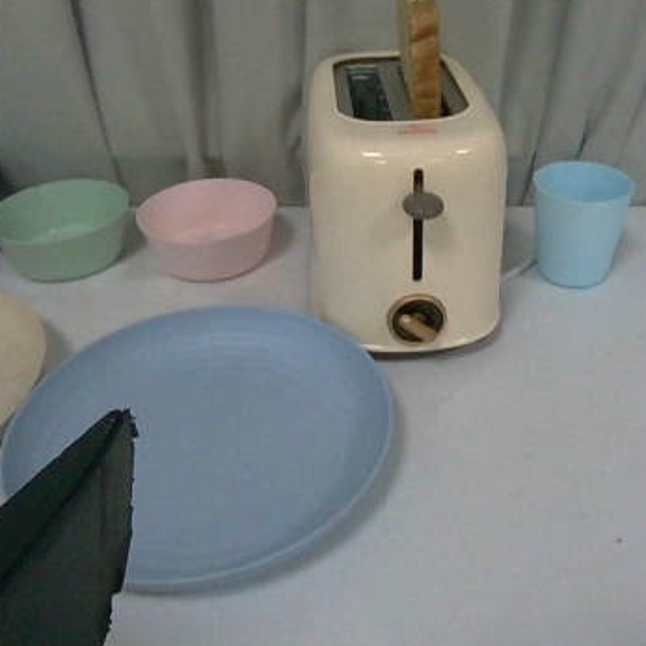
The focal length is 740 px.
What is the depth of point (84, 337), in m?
0.554
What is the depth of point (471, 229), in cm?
46.9
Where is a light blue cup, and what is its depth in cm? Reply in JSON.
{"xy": [565, 250], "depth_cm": 57.9}
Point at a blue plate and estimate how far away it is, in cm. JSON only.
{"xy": [263, 412], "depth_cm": 47.3}
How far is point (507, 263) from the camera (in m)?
0.627
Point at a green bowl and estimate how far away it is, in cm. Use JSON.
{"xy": [49, 250], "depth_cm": 59.5}
